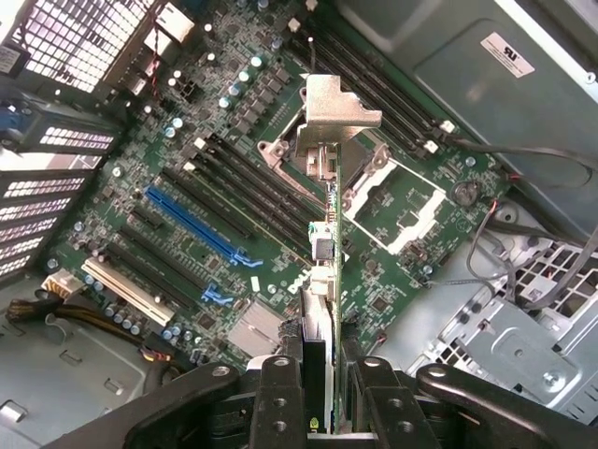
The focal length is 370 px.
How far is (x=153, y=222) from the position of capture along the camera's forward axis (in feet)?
1.016

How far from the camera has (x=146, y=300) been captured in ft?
1.034

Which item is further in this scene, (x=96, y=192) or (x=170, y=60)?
(x=96, y=192)

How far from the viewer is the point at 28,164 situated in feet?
0.720

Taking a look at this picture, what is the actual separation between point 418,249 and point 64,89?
28.7 cm

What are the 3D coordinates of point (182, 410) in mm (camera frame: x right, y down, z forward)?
(-27, 43, 87)

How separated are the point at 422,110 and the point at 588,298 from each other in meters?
0.188

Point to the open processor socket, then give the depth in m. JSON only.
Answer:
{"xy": [402, 201], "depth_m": 0.321}

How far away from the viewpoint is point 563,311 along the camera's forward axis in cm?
27.8

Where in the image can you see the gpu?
(323, 281)

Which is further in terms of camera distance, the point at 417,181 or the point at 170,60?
the point at 417,181

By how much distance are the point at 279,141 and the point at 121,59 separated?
0.130m

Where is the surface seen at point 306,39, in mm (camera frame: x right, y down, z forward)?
(6, -151, 293)

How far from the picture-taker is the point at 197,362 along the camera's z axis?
334mm

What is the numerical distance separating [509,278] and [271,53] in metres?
0.289

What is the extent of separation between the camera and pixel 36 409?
0.225 meters

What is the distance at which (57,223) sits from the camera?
305 millimetres

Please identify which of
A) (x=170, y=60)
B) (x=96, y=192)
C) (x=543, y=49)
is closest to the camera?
(x=543, y=49)

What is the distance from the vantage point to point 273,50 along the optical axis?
0.963 ft
